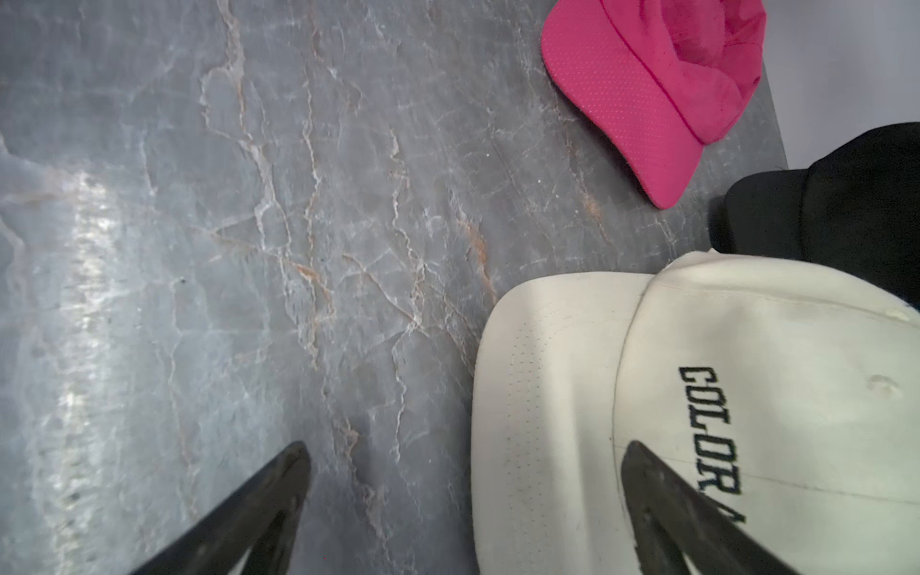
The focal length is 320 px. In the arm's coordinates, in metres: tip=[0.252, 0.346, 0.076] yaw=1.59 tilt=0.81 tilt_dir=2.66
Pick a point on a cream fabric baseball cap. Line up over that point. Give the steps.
Cream fabric baseball cap: at (749, 362)
Going straight down, the gripper lands at: (404, 425)
Gap right in the picture ≈ 0.118 m
Gap up in the picture ≈ 0.027 m
Picture right, in the arm's axes = (cos(yaw), sin(yaw)) = (cos(1.59), sin(1.59)) = (-0.019, 1.000)
Picture up, in the arm's axes = (-sin(yaw), cos(yaw)) = (-1.000, -0.019)
Move = gap right · picture right + gap up · picture up = 0.118 · (-0.019, 1.000) + 0.027 · (-1.000, -0.019) = (-0.029, 0.117) m
New position = tip + move = (0.252, 0.346) + (-0.029, 0.117) = (0.223, 0.463) m
Length of the move = √((-0.029)² + 0.117²) = 0.121 m
Lined up to begin with (within 0.02 m)? 0.121 ≥ 0.02, so no
